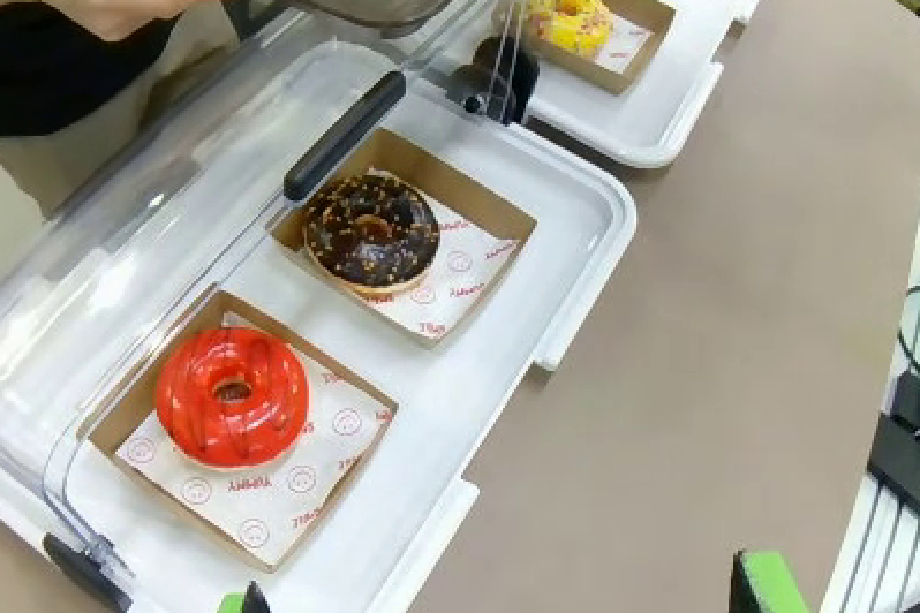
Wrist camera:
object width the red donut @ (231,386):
0.091 m.
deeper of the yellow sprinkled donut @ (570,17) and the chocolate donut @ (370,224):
The yellow sprinkled donut.
